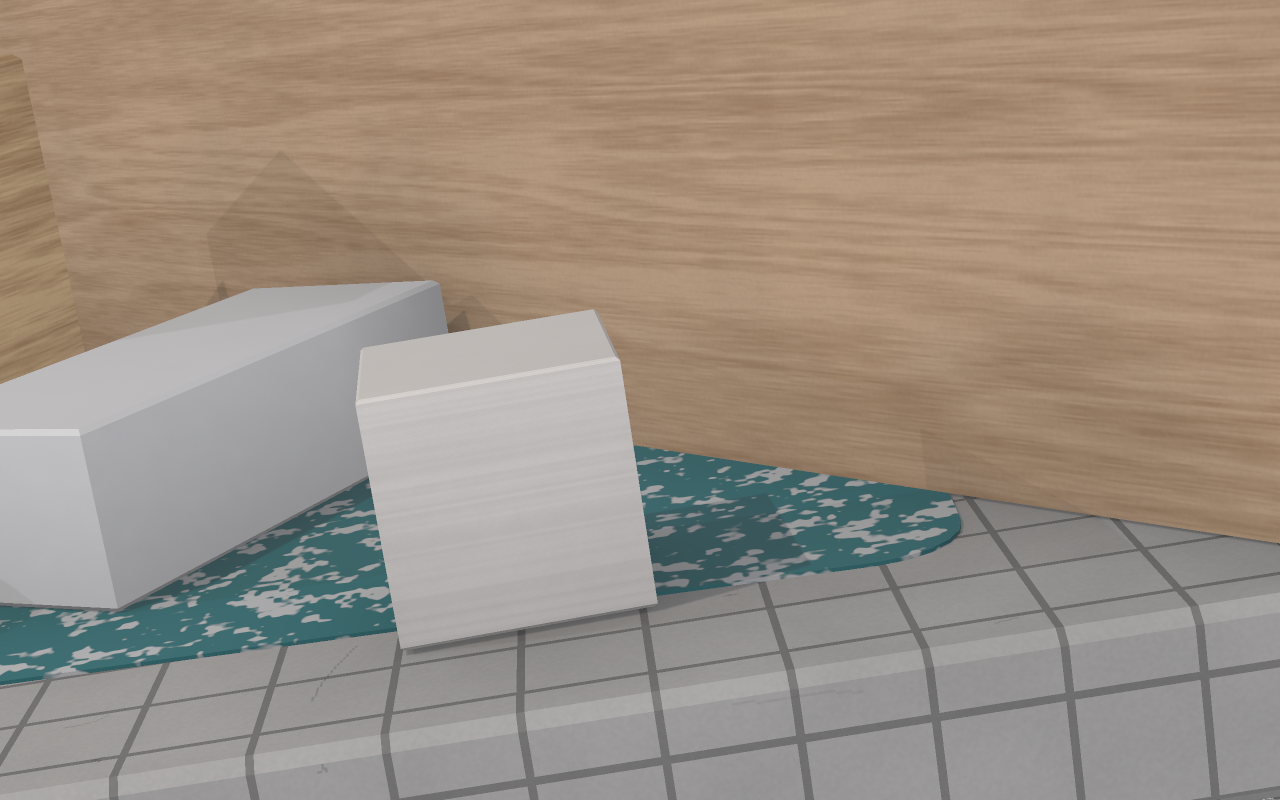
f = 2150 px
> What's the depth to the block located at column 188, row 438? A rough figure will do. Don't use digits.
Thirty-seven centimetres.
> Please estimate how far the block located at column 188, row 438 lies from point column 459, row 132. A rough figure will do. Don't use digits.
Nine centimetres.
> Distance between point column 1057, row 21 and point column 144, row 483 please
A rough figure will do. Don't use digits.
Seventeen centimetres.
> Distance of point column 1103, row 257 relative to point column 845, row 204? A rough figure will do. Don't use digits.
Five centimetres.
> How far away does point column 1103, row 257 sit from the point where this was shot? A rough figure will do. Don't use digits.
Thirty-one centimetres.
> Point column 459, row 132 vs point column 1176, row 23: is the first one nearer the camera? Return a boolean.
False
